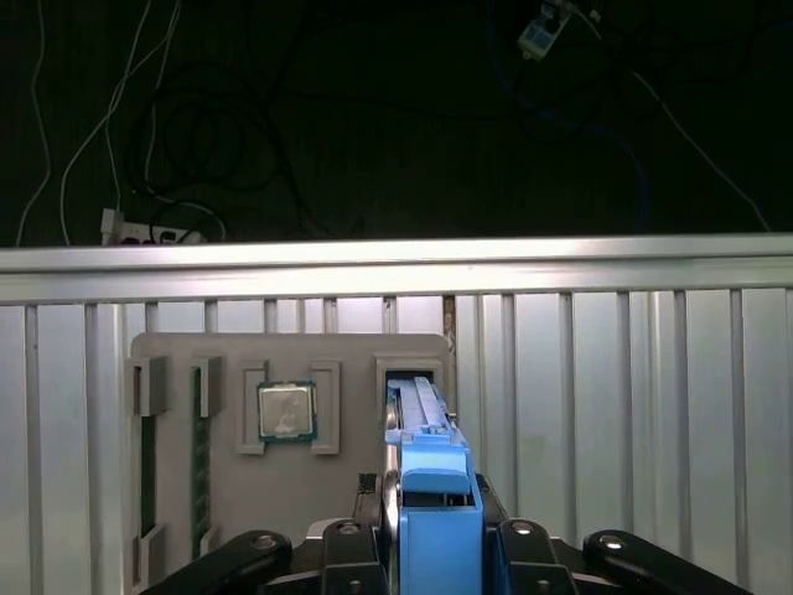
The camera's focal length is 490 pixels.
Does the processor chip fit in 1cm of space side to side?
Nope.
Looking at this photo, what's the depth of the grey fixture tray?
31.8cm.
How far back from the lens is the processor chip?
The camera is 30.7cm from the processor chip.
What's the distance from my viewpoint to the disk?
The depth is 12.4cm.
